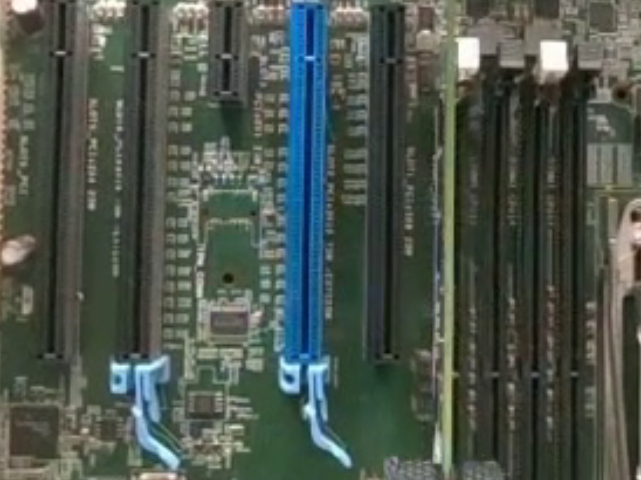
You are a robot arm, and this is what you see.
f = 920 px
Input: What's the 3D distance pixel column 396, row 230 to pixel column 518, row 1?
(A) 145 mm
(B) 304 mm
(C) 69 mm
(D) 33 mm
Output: C
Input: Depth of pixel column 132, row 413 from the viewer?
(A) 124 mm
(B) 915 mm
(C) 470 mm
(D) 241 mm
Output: D
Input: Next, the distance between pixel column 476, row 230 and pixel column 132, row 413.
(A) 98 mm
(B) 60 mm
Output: A
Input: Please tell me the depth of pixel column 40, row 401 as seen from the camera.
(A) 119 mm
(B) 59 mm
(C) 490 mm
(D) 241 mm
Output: D
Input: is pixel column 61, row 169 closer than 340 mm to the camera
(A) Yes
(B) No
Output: A
